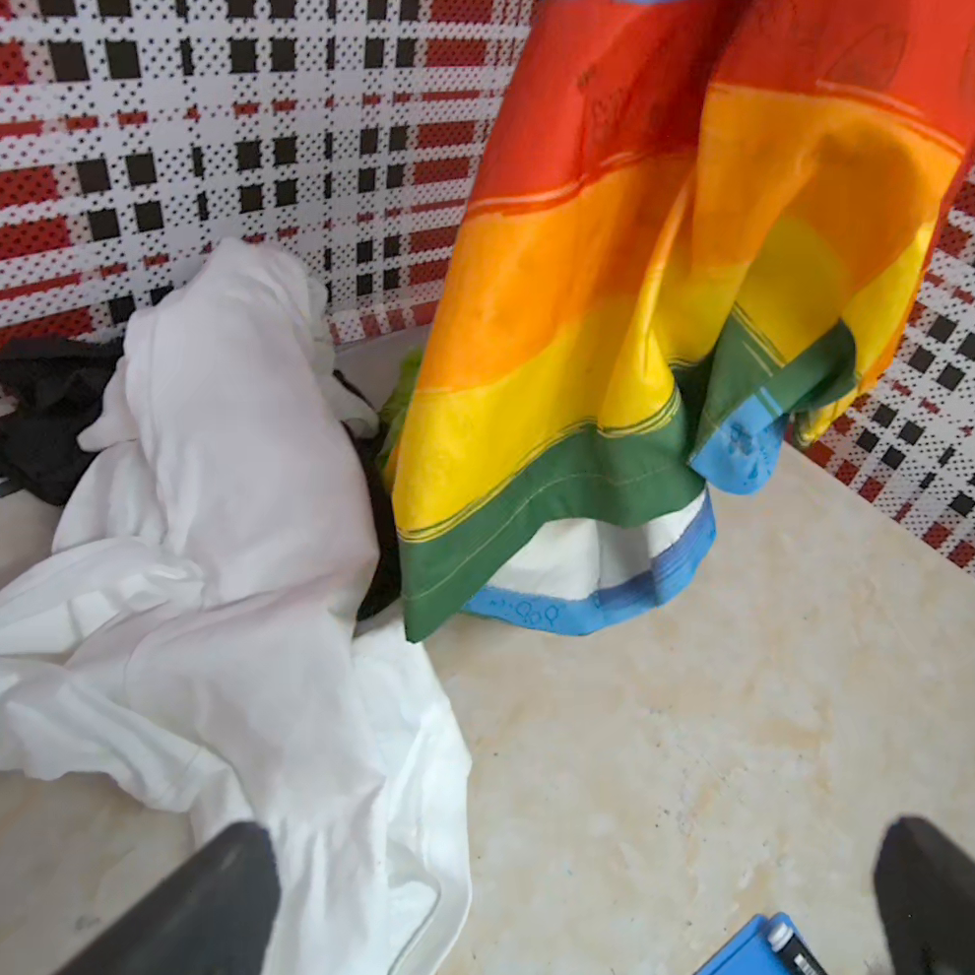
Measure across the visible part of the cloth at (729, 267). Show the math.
Actual size ~ 14.9 cm
Edge pixels: (479, 170), (901, 334)
Size in the image = sqrt((901 - 479)**2 + (334 - 170)**2) = 453 px
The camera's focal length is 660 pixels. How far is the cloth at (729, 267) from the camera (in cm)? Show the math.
Distance = focal length * actual size / size in the image = 660 * 14.9 / 453 = 21.7 cm
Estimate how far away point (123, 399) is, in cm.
42.0
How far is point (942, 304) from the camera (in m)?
0.621
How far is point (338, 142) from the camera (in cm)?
56.8
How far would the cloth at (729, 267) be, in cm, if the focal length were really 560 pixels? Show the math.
Distance = focal length * actual size / size in the image = 560 * 14.9 / 453 = 18.4 cm
